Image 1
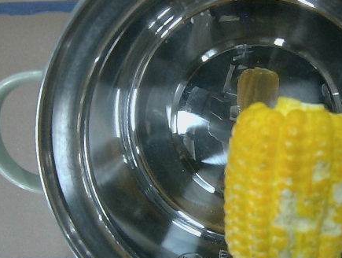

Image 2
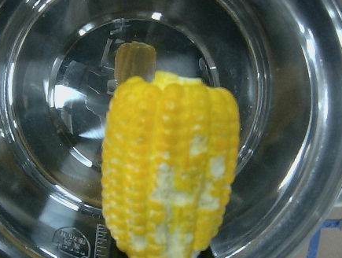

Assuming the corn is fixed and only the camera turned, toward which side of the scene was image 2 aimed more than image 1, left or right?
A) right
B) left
A) right

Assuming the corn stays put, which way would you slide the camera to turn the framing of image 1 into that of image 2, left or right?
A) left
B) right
B) right

